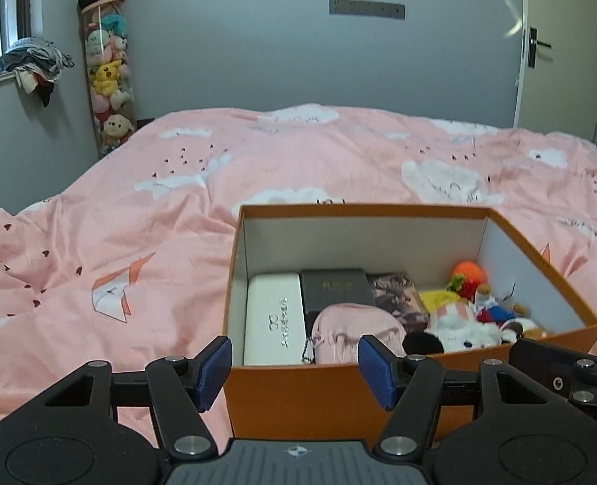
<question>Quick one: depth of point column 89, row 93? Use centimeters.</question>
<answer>about 152.7 centimeters</answer>
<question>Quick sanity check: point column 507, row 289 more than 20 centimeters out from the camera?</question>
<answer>yes</answer>
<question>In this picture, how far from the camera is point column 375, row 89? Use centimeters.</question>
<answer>about 162.7 centimeters</answer>
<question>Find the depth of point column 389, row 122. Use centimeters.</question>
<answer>about 95.6 centimeters</answer>
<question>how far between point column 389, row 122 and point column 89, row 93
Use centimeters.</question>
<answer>about 158.3 centimeters</answer>
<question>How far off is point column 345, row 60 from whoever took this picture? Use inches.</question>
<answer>about 61.8 inches</answer>
